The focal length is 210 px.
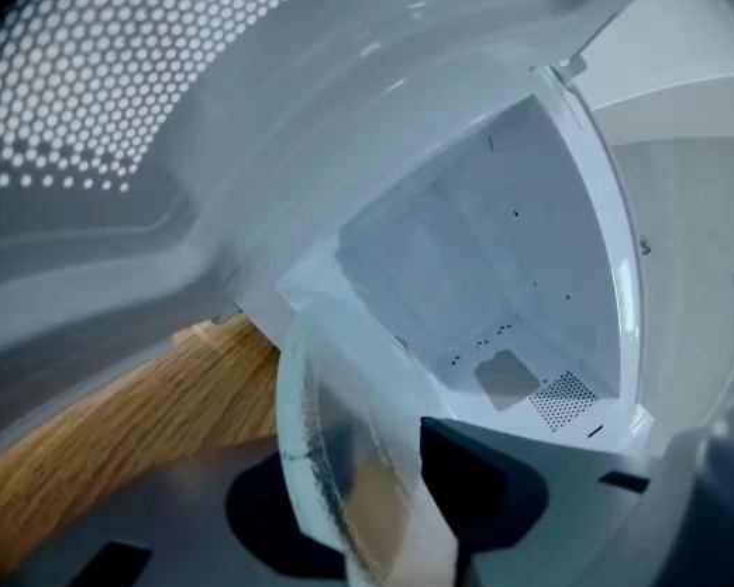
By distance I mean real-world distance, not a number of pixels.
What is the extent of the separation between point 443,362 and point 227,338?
35.9cm

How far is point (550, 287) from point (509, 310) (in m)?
0.13

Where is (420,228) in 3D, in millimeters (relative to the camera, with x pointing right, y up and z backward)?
(83, 103, -322)

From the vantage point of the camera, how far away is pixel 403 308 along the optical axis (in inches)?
14.52

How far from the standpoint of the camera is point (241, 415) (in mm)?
92

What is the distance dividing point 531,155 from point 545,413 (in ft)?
0.84

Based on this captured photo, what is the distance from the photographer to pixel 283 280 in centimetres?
11.4

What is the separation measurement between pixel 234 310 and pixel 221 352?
0.03m

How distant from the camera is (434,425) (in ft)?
0.24

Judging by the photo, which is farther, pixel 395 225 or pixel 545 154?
pixel 395 225

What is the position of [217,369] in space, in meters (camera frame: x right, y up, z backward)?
(-0.082, -0.039, -0.098)

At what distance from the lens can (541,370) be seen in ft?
0.71

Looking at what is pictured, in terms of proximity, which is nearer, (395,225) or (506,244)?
(506,244)

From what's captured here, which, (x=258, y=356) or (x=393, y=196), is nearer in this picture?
(x=258, y=356)

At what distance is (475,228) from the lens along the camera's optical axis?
0.965 ft

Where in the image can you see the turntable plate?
(351,475)

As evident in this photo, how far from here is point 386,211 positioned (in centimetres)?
30.8

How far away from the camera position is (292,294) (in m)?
0.12
